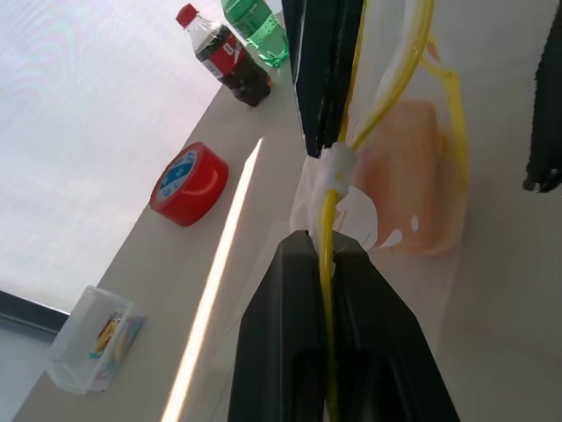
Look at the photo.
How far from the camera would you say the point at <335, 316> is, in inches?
2.6 inches.
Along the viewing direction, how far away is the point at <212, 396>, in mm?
284 millimeters.
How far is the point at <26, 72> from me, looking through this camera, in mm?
664 millimeters.
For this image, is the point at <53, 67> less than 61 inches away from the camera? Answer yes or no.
Yes.
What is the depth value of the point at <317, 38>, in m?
0.072 meters.
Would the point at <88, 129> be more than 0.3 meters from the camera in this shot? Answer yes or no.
Yes.
